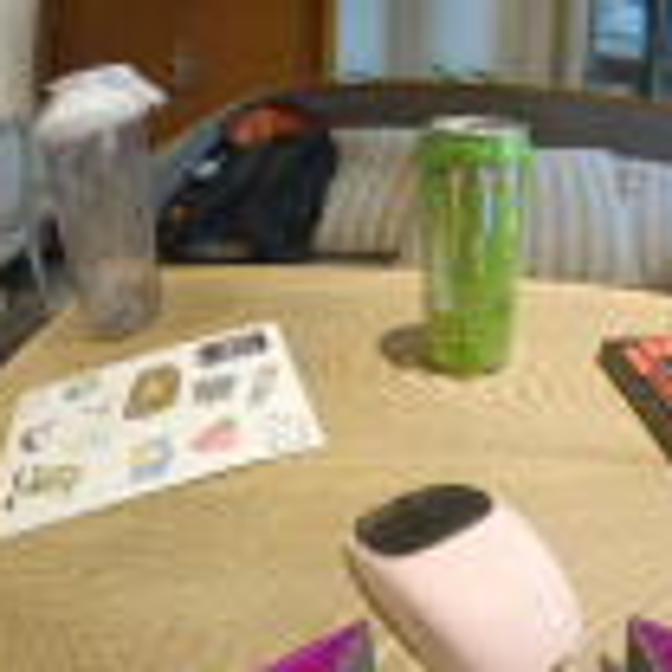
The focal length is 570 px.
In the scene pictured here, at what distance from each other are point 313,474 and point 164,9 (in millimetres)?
3213

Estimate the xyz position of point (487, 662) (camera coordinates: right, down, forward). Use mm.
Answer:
(47, 111, 164)

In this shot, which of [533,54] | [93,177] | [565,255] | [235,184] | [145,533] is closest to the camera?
[145,533]

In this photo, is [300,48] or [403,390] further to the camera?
[300,48]

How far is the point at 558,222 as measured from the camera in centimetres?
99.4

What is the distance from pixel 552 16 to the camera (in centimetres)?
224.0

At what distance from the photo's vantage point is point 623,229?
967 mm

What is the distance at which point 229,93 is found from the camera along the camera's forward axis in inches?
111.31

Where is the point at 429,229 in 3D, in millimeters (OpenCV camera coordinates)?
(52, -62, 321)

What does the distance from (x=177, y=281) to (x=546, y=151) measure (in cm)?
93.3

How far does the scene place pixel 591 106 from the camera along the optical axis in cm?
118.5

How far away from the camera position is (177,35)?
271.2cm

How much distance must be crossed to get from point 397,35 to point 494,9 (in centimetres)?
47.2

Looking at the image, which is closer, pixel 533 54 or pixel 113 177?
pixel 113 177

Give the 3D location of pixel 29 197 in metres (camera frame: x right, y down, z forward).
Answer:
(-1.593, -0.729, 2.446)

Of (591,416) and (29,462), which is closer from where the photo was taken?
(591,416)

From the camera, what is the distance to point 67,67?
2.833m

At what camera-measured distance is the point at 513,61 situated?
7.814 feet

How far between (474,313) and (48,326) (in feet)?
1.328

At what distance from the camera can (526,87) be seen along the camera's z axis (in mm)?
1253

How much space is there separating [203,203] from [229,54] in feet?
6.546

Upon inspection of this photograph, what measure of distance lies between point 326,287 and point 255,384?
0.148 meters

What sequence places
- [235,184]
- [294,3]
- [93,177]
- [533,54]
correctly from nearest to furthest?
[93,177]
[235,184]
[533,54]
[294,3]
